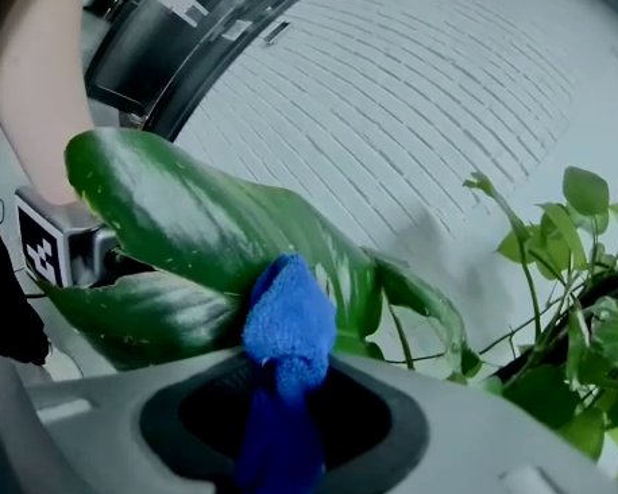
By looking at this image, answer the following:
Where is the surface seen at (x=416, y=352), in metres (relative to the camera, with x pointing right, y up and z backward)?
(0.338, -0.325, -0.562)

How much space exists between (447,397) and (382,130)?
730mm

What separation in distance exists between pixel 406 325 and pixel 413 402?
61.7cm

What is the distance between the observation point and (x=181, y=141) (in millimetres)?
1022

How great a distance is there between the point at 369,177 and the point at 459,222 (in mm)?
302

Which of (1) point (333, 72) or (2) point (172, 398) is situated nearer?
(2) point (172, 398)

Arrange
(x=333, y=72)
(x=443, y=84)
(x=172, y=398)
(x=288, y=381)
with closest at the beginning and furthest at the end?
(x=172, y=398) → (x=288, y=381) → (x=443, y=84) → (x=333, y=72)

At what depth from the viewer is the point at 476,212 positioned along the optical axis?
506mm

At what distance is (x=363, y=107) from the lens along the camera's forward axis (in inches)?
24.75

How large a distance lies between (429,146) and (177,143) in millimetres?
1315

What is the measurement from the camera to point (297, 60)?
726 mm

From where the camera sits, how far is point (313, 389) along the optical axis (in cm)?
7.6

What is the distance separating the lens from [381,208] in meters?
0.615

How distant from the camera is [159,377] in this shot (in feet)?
0.180

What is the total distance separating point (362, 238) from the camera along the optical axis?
63.8 centimetres

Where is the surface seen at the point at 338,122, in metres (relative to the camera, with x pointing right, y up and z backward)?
(0.109, 0.444, -0.666)

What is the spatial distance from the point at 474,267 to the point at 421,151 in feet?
1.230

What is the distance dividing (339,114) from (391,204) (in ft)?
1.242

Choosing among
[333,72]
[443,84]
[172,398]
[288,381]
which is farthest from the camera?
[333,72]

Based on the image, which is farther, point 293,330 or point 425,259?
point 425,259

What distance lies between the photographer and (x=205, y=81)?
90.6 centimetres

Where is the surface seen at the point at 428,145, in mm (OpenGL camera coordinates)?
(373, 312, -556)

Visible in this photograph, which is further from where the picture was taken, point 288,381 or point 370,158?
point 370,158
